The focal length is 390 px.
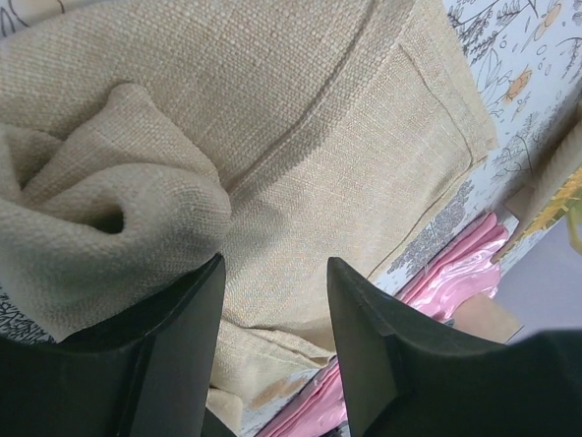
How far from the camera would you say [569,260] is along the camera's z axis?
0.799 metres

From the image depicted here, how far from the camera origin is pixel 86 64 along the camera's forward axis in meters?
0.076

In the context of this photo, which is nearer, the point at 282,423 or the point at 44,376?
the point at 44,376

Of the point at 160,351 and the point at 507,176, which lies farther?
the point at 507,176

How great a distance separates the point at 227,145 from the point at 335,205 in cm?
7.3

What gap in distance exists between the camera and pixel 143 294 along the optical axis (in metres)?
0.104

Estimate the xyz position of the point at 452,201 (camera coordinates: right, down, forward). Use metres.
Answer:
(0.118, -0.013, 0.284)

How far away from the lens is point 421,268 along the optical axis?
0.349 meters

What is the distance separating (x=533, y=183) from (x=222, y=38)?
39.6 centimetres

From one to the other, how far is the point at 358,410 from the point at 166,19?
0.325ft

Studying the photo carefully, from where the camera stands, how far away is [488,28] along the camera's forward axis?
0.537ft

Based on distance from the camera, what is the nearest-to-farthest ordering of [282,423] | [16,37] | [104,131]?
[16,37], [104,131], [282,423]

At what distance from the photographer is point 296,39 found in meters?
0.106

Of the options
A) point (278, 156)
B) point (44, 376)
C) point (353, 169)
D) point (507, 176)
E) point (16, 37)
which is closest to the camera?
point (44, 376)

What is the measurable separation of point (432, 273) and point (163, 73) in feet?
1.042

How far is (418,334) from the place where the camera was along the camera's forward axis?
7.6 centimetres

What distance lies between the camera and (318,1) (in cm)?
10.3

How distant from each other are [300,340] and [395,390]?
192 millimetres

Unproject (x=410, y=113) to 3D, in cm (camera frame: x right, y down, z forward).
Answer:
(5.1, -4.5, 16.8)

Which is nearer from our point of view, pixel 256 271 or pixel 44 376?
pixel 44 376

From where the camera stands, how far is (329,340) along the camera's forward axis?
0.290 meters

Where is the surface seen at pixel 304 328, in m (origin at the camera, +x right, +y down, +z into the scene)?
(0.008, 0.070, 0.248)

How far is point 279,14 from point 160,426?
0.098 meters
